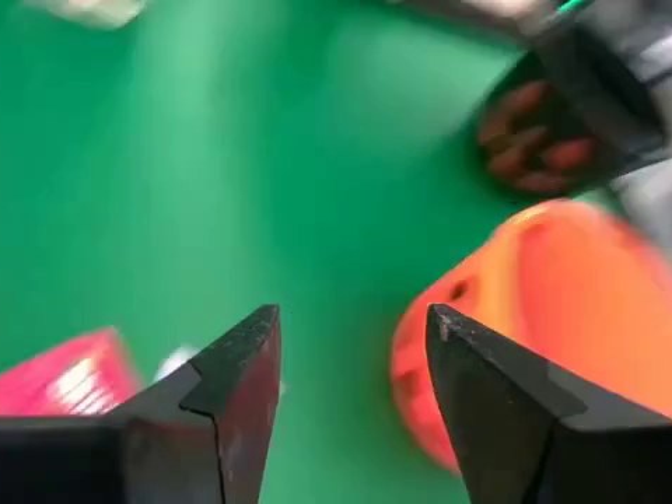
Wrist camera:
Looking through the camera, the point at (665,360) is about 31.5 cm away.
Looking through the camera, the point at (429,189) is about 46.3 cm away.
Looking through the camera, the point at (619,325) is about 33.8 cm away.
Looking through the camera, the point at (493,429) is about 8.0 cm away.
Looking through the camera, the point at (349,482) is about 29.8 cm away.
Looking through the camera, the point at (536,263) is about 34.3 cm away.
